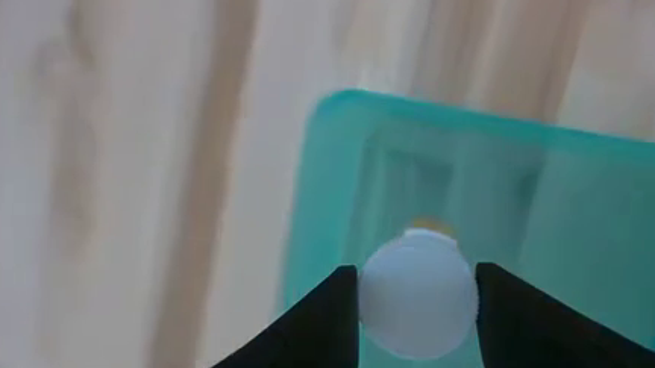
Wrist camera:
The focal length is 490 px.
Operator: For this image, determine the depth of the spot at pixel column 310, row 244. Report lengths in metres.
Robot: Approximately 0.294 m.
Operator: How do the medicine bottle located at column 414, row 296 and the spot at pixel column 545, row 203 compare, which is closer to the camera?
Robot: the medicine bottle located at column 414, row 296
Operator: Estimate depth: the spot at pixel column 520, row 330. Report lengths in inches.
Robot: Roughly 3.0 in from the viewpoint.
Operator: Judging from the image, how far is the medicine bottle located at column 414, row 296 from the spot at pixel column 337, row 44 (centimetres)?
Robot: ~20.4 cm
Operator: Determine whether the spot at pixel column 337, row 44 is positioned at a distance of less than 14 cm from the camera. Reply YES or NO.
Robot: NO
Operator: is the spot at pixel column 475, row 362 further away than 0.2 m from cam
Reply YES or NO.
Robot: YES
